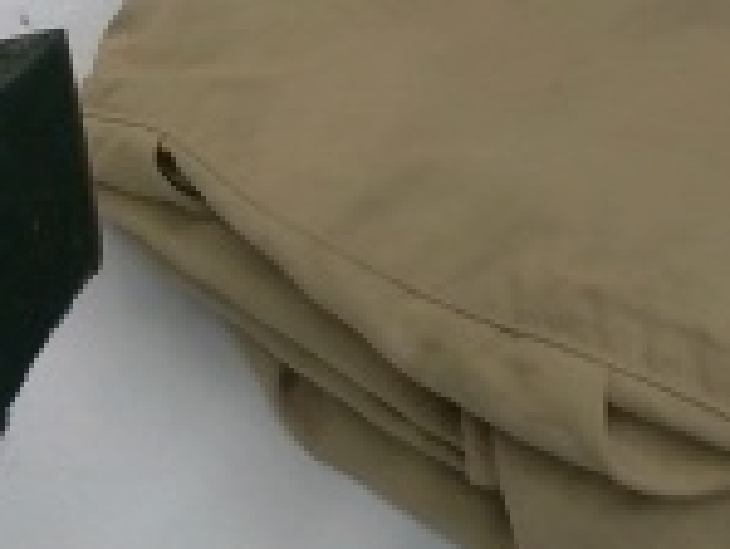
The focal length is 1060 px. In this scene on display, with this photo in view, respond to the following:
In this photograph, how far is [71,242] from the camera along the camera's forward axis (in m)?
0.10

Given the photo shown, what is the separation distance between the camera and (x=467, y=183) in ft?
0.66

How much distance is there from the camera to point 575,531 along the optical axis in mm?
186

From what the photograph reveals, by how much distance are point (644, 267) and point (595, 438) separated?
34 millimetres

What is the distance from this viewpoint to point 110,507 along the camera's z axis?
225 millimetres

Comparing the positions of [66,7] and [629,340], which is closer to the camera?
[629,340]

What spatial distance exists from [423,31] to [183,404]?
96 mm

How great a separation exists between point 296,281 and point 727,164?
8.6 centimetres

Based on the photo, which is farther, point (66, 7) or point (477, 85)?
point (66, 7)

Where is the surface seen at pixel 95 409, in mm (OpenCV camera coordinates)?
(-57, 28, 234)

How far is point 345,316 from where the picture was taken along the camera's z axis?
7.62 inches

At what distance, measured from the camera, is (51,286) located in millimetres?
98

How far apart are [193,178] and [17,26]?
4.04 inches

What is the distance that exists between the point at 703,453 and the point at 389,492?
0.07m

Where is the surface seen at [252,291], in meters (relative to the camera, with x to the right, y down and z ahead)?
(-0.022, 0.003, 0.210)

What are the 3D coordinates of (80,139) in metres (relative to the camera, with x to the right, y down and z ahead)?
(-0.027, -0.013, 0.101)

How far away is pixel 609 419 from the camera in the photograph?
0.580ft

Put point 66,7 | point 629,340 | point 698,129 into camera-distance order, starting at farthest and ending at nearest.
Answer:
point 66,7 > point 698,129 > point 629,340

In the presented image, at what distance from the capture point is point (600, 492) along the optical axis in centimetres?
18.4

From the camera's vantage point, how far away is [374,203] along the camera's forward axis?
7.88 inches

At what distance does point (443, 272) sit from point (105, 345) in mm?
89

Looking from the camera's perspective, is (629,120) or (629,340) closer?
(629,340)

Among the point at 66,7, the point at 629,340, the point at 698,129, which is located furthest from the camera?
the point at 66,7
